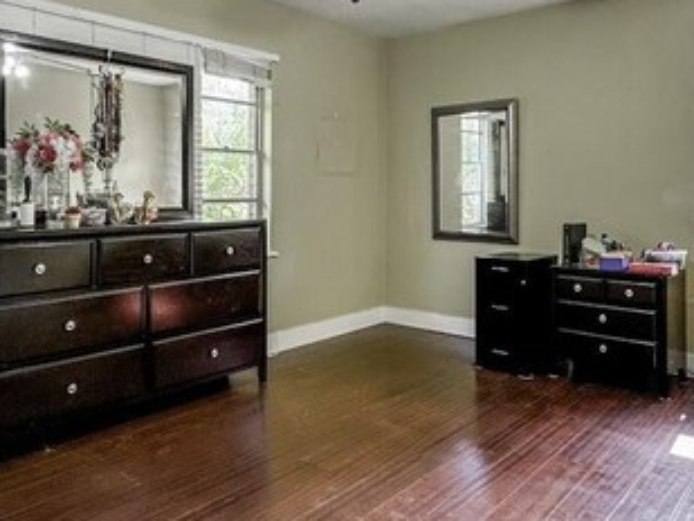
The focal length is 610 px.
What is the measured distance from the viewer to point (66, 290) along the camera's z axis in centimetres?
301

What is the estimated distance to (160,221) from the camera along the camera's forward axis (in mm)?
3690

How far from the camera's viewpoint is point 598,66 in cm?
421

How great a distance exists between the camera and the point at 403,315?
5601 millimetres

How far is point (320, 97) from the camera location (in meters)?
4.86

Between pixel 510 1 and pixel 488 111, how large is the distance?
2.88 ft

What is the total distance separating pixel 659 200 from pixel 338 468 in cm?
279

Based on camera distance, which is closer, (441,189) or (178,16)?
(178,16)

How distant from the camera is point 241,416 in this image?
3448 millimetres

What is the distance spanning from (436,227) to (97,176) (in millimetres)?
2808

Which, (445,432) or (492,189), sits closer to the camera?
(445,432)

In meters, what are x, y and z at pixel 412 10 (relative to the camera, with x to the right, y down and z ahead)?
(0.51, -1.95, 4.54)

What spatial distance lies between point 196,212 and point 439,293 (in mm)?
2278

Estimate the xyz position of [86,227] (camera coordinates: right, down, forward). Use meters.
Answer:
(-1.26, -0.18, 3.05)

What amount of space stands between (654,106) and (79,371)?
150 inches

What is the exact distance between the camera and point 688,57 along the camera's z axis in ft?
12.4

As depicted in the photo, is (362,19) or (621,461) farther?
(362,19)

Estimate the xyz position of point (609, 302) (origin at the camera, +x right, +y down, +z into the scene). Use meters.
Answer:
(1.62, 0.24, 3.75)

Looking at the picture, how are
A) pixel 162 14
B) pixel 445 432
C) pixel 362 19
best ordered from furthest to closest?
pixel 362 19
pixel 162 14
pixel 445 432

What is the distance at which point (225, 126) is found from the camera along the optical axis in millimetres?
4282

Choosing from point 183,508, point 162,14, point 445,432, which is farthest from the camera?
point 162,14

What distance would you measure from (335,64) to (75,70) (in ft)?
7.19

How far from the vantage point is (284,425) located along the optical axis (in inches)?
130
